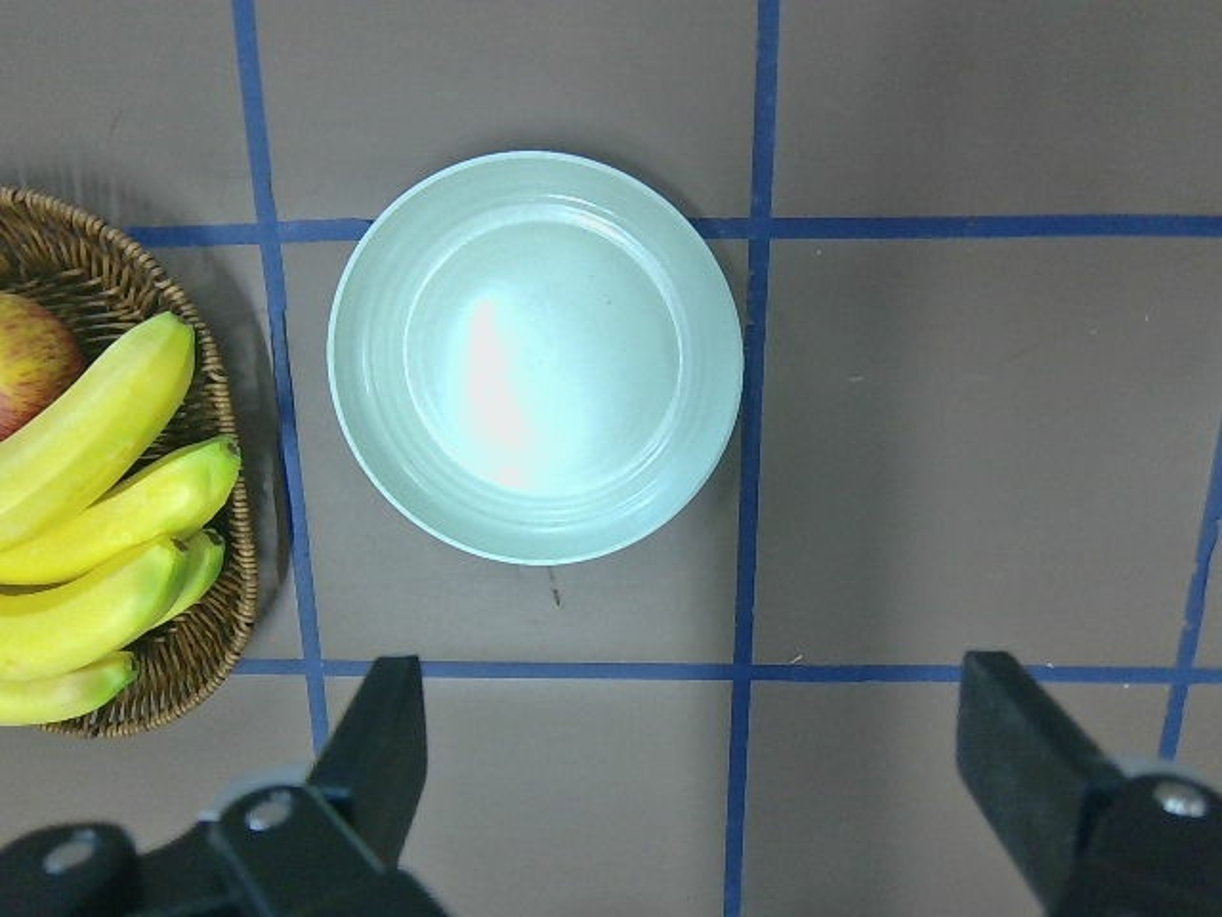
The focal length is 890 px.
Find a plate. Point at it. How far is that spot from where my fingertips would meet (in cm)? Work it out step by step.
Where the fingertips would meet: pixel (690, 672), depth ≈ 15.9 cm
Plate: pixel (537, 339), depth ≈ 44.0 cm
Ahead = object depth - fingertip depth = 44.0 - 15.9 = 28.1 cm
Right of the fingertips ≈ -5.5 cm
Down from the fingertips ≈ -9.6 cm
Total distance = √(ahead² + right² + down²) = √(28.1² + (-5.5)² + (-9.6)²) = 30.2 cm
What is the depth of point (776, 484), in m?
0.463
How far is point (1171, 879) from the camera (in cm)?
8.4
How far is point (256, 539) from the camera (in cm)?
48.1
